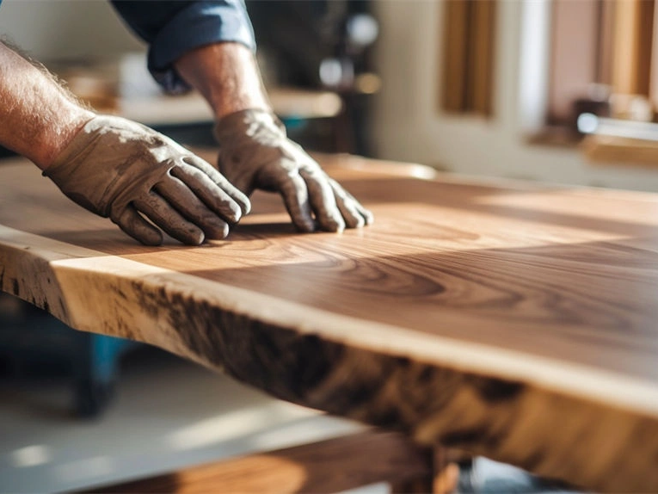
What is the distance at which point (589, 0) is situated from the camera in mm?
3348

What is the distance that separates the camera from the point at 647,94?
3180 mm

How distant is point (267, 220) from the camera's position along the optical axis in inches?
40.8

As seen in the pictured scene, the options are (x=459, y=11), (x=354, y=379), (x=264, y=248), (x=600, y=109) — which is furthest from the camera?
(x=459, y=11)

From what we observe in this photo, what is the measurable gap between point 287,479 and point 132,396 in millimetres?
1374

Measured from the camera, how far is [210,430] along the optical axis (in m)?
2.33

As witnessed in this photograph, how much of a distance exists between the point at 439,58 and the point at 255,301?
334 centimetres

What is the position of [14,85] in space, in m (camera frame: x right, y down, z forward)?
(-0.32, -0.16, 0.86)

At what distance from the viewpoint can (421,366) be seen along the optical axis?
1.63 feet

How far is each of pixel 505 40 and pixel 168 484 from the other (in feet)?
8.79

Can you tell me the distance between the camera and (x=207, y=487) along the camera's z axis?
128cm

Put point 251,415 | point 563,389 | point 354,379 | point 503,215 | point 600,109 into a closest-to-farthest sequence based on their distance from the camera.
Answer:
point 563,389
point 354,379
point 503,215
point 251,415
point 600,109

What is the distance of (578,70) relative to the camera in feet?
11.2

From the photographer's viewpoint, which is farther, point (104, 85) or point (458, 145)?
point (458, 145)

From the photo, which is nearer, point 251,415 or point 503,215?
point 503,215

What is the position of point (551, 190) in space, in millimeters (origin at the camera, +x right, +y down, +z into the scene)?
(350, -88, 1307)

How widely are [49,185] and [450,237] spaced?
2.36ft

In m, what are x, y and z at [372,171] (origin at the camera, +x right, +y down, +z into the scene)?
(0.08, -0.14, 1.52)

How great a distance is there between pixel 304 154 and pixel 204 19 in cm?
27

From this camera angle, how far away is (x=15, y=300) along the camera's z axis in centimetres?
267

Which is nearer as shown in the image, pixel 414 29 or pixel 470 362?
pixel 470 362

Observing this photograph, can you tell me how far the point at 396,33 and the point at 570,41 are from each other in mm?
934

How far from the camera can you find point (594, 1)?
335 centimetres
